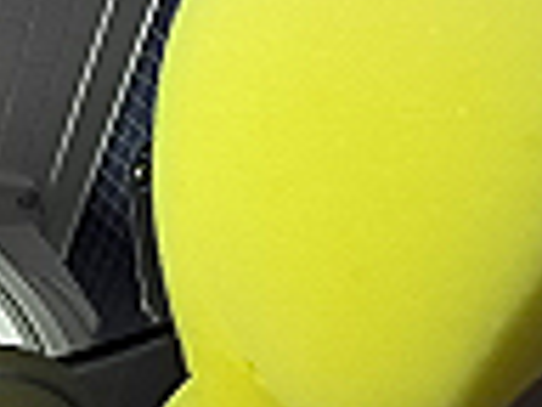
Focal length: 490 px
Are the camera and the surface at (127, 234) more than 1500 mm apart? no
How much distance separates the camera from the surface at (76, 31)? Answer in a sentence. It's 1029 mm away.
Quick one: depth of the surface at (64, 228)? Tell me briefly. 1218 mm.
